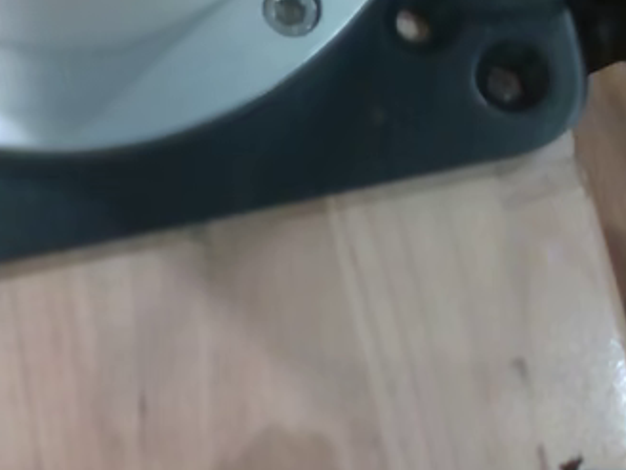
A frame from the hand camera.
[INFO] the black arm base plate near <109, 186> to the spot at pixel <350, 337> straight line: 1.7 inches
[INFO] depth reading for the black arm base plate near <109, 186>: 6.9 inches
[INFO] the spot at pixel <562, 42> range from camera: 7.3 inches
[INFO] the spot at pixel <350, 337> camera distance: 7.2 inches
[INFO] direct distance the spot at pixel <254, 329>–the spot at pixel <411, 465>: 1.3 inches
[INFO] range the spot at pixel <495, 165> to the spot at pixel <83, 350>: 2.8 inches
